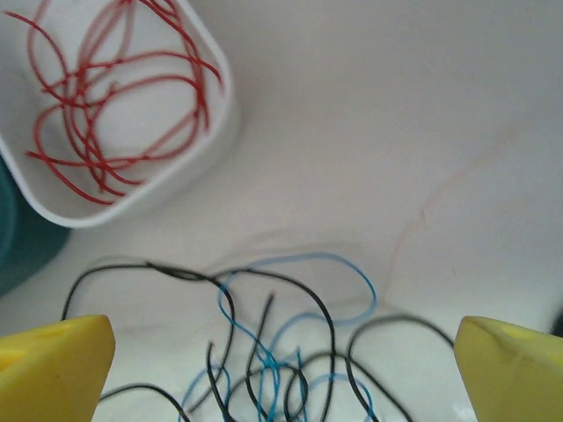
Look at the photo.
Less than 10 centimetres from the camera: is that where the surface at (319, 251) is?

no

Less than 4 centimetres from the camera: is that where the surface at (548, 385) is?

no

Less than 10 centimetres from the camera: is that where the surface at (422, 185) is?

no

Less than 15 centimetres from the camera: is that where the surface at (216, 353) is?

no

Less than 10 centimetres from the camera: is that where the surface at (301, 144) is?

no

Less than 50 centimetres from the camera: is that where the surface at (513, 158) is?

yes

